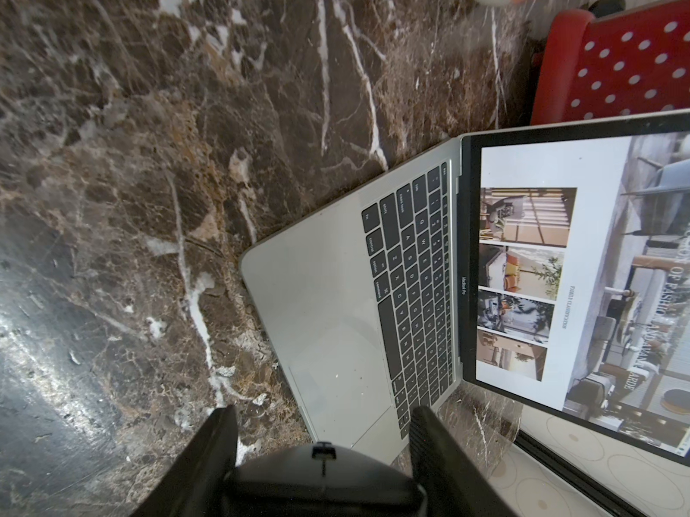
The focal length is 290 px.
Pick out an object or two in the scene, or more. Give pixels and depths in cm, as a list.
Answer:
- rounded black mouse (326, 481): 6.9 cm

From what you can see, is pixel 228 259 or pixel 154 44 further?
pixel 228 259

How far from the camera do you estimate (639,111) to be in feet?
0.87

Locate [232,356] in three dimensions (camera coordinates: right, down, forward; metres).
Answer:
(-0.072, 0.058, 0.179)

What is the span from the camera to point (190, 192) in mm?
139

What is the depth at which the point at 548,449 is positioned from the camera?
2.543ft

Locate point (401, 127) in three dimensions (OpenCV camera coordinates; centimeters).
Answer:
(4.1, -9.2, 22.1)

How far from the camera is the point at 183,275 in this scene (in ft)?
0.48

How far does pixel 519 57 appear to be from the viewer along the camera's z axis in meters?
0.30

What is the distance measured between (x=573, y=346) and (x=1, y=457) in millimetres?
413

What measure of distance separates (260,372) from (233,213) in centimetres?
10.6

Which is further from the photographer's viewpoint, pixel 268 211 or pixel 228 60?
pixel 268 211

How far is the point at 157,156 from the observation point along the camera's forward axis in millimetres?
126

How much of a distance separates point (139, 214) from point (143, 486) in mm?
154

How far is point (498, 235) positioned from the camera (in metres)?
0.28

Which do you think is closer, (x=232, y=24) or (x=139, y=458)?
(x=232, y=24)

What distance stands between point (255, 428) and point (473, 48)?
33.3 centimetres

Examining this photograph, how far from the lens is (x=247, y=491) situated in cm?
6.7
